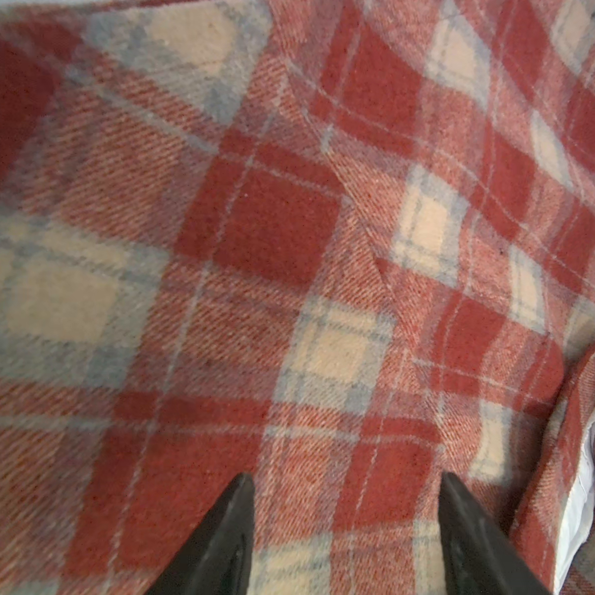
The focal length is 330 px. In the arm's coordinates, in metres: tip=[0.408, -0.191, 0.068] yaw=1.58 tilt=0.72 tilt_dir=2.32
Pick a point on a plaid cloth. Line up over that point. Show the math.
Plaid cloth: pixel (264, 238)
Where the gripper would land: (277, 437)
Error right in the image ≈ -0.007 m
Error up in the image ≈ 0.071 m
Image right, in the arm's axes = (cos(yaw), sin(yaw)) = (cos(1.58), sin(1.58)) = (-0.009, 1.000)
Image up, in the arm's axes = (-sin(yaw), cos(yaw)) = (-1.000, -0.009)
Move = error right * image right + error up * image up = -0.007 * (-0.009, 1.000) + 0.071 * (-1.000, -0.009) = (-0.071, -0.008) m
Target = tip + move = (0.408, -0.191) + (-0.071, -0.008) = (0.337, -0.199) m
Length of the move = sqrt((-0.071)^2 + (-0.008)^2) = 0.071 m
Already lined up (within 0.02 m)? 0.071 >= 0.02, so no
